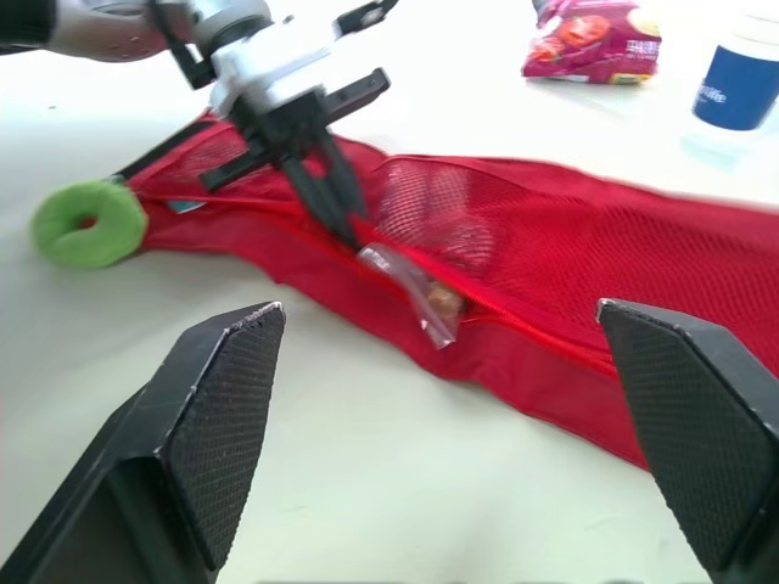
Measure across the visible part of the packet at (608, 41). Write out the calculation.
Real size ≈ 12.2 cm
Endpoints: (533, 41), (660, 41)
Size in the image = 660 − 533 = 127 px
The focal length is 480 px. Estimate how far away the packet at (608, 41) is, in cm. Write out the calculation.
Distance from the camera = focal length × real size ÷ size in the image = 480 × 12.2 ÷ 127 = 46.1 cm
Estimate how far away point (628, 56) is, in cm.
47.1
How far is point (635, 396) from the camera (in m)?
0.089
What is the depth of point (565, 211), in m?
0.266
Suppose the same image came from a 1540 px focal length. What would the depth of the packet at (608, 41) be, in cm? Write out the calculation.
Distance from the camera = focal length × real size ÷ size in the image = 1540 × 12.2 ÷ 127 = 147.9 cm
